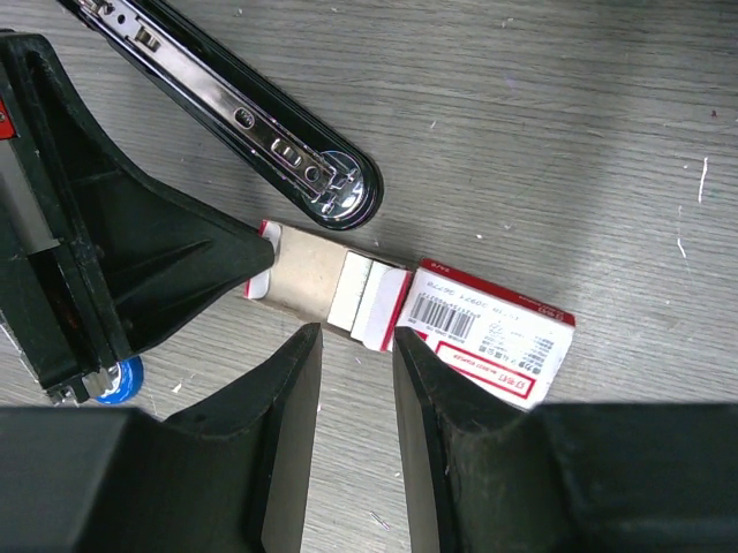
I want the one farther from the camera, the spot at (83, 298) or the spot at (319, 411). spot at (319, 411)
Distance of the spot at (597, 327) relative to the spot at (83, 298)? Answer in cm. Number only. 19.0
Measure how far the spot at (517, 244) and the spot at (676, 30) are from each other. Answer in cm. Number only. 9.7
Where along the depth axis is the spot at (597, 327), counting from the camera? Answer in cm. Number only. 18.9
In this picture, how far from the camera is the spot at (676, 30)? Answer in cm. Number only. 16.8
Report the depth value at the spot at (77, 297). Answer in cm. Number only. 13.4
